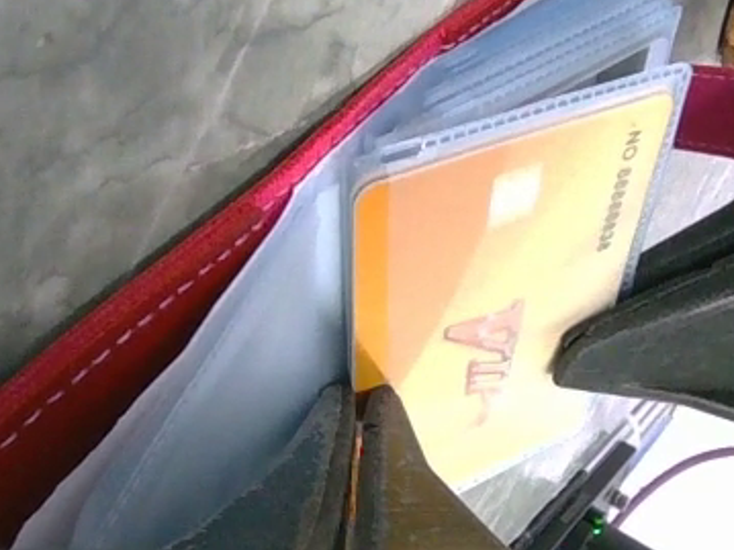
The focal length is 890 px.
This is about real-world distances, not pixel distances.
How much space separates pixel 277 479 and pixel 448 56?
65 mm

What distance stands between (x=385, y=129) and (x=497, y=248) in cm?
2.9

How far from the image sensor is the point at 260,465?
124mm

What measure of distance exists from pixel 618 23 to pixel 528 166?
0.030 meters

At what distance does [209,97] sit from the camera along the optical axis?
0.096 meters

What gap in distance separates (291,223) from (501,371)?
6.3cm

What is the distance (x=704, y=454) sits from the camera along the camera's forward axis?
65.3cm

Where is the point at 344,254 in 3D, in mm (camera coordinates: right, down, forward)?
(-3, -3, 123)

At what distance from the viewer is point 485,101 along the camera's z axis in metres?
0.123

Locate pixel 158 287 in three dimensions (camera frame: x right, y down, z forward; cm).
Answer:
(-2.3, 0.1, 9.8)

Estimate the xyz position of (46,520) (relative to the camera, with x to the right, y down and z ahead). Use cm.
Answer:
(-3.4, 2.6, 9.3)

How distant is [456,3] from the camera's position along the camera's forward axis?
0.131 m

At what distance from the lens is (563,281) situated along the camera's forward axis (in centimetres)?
15.1

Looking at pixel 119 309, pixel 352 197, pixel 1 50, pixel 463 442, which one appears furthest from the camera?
pixel 463 442

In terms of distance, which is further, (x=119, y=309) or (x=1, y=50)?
(x=119, y=309)

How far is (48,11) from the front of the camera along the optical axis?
75mm

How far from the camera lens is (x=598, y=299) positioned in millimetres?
161

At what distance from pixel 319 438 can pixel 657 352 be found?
0.079 metres

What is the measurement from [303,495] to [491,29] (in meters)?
0.076

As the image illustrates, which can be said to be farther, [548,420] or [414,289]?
[548,420]

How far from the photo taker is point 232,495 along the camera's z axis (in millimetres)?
119

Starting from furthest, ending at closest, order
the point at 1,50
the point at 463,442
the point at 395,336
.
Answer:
the point at 463,442
the point at 395,336
the point at 1,50

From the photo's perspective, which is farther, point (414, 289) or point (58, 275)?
point (414, 289)
